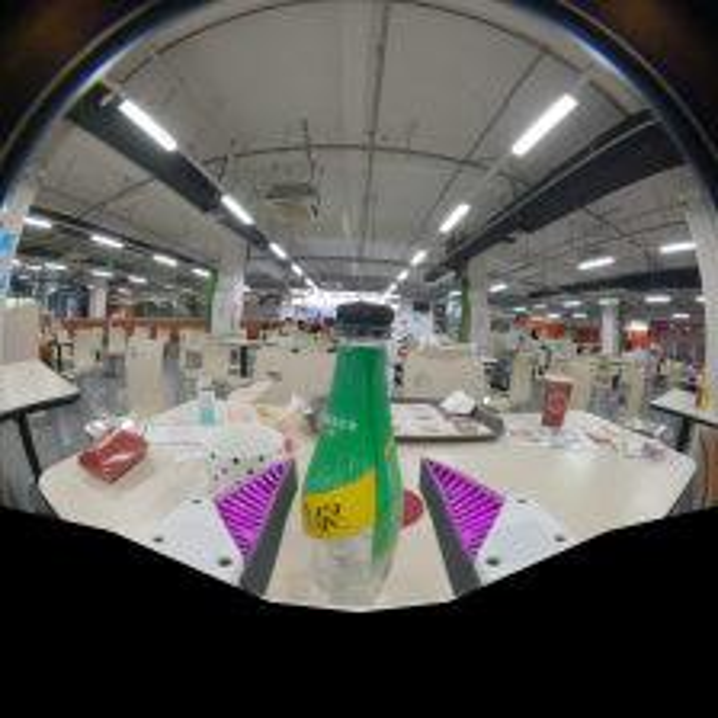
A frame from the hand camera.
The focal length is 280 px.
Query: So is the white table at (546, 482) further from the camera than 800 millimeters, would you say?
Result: no
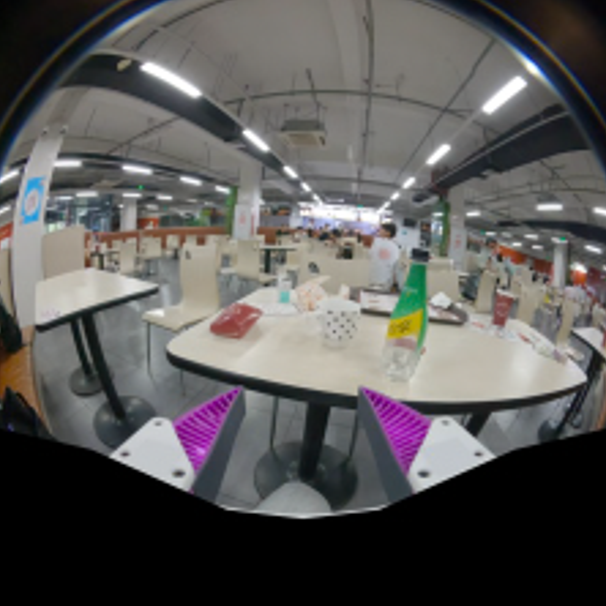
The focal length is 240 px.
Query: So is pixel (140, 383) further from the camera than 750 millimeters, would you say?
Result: yes
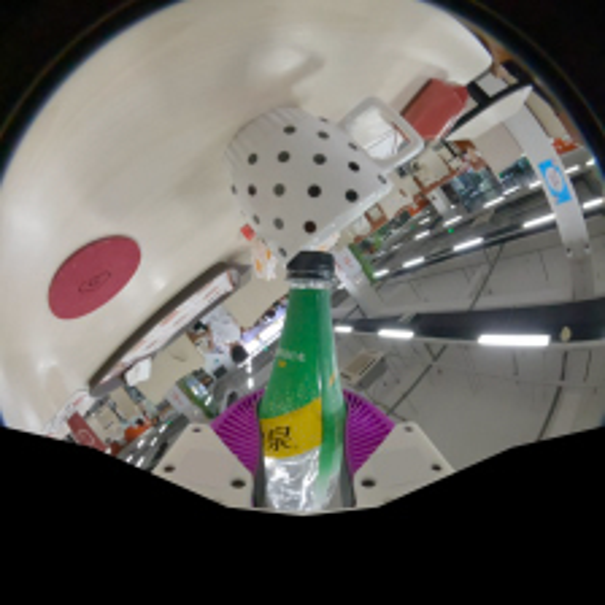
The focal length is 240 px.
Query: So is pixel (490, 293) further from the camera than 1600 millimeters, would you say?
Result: yes
